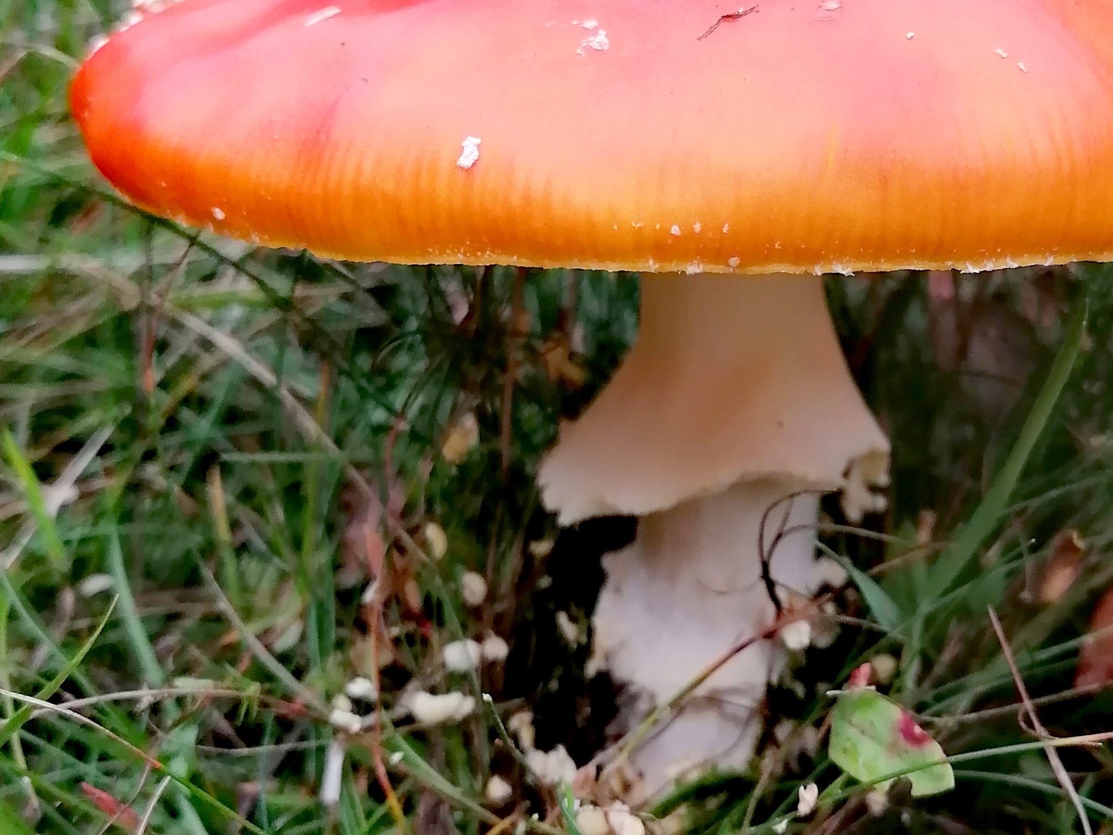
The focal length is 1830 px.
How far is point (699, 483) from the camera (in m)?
0.239
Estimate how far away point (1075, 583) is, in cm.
24.6
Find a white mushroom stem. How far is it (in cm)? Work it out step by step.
Position in the image: (711, 509)
Opposite edges: (662, 795), (755, 276)
Span in the image = sqrt((755 - 662)^2 + (795 - 276)^2) = 527 px
True span: about 7.0 cm
Distance from the camera = focal length * true span / span in the image = 1830 * 7.0 / 527 = 24.3 cm
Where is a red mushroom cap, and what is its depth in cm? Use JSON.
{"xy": [744, 80], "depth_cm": 17.0}
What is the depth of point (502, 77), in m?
0.174
